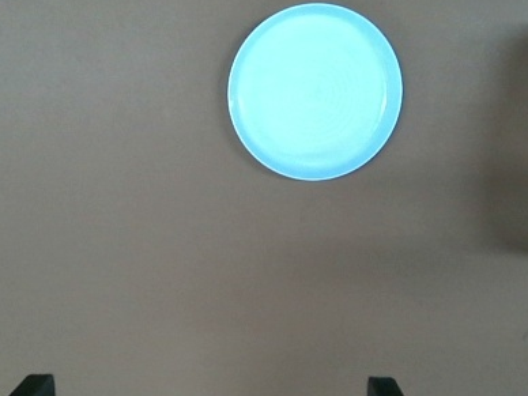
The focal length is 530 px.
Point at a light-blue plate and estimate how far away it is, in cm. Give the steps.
Pixel: (316, 82)
Endpoints: (252, 154), (377, 29)
Span in pixels = √((377 - 252)² + (154 - 29)²) = 177 px
True span ≈ 18.5 cm
Depth = focal length × true span / span in pixels = 530 × 18.5 / 177 = 55.4 cm
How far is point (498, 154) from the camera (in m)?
0.59
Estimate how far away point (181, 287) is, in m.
0.62
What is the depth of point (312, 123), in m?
0.58
